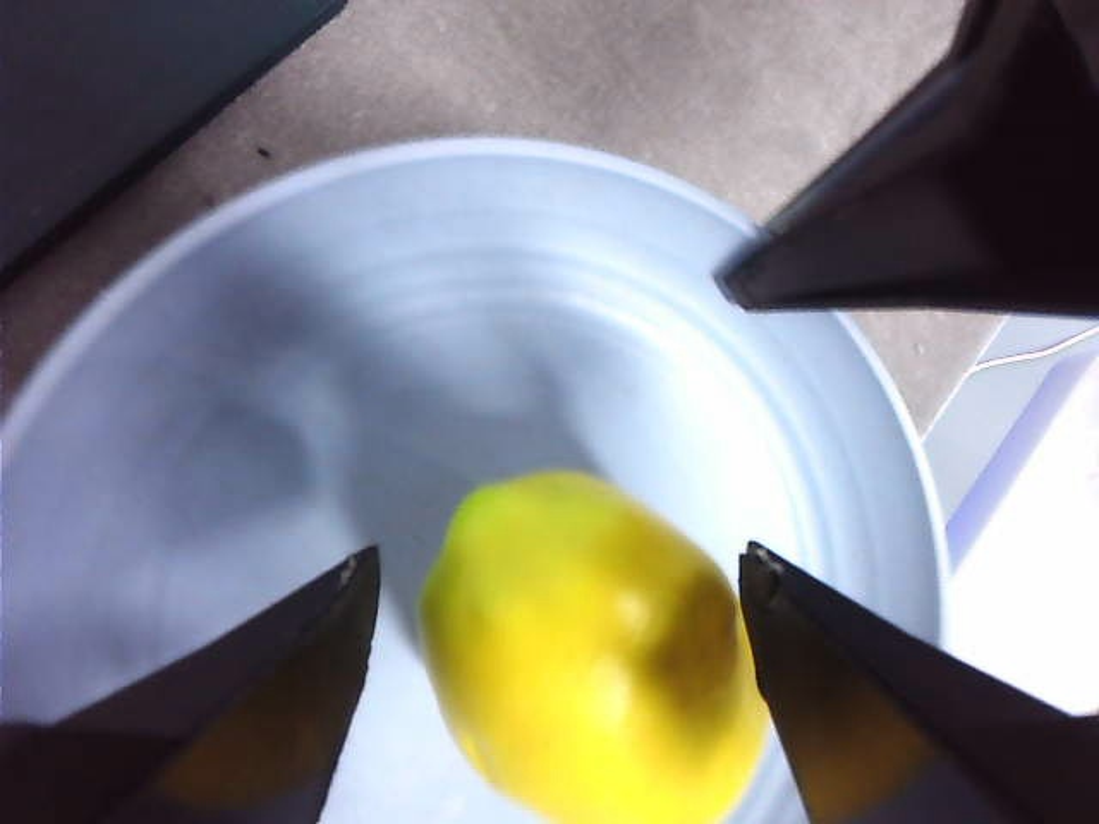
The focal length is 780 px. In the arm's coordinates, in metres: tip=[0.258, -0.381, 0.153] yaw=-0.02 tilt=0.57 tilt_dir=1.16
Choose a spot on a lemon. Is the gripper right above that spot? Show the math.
Lemon: pixel (593, 642)
Going straight down, the gripper lands at: (562, 570)
Error right in the image: about 0.002 m
Error up in the image: about -0.011 m
Image right, in the arm's axes = (cos(yaw), sin(yaw)) = (cos(-0.02), sin(-0.02)) = (1.000, -0.020)
Image up, in the arm's axes = (-sin(yaw), cos(yaw)) = (0.020, 1.000)
Move = error right * image right + error up * image up = 0.002 * (1.000, -0.020) + (-0.011) * (0.020, 1.000) = (0.002, -0.011) m
Target = tip + move = (0.258, -0.381) + (0.002, -0.011) = (0.260, -0.392) m
Length of the move = sqrt(0.002^2 + (-0.011)^2) = 0.011 m
Lined up (within 0.02 m)? 0.011 < 0.02, so yes
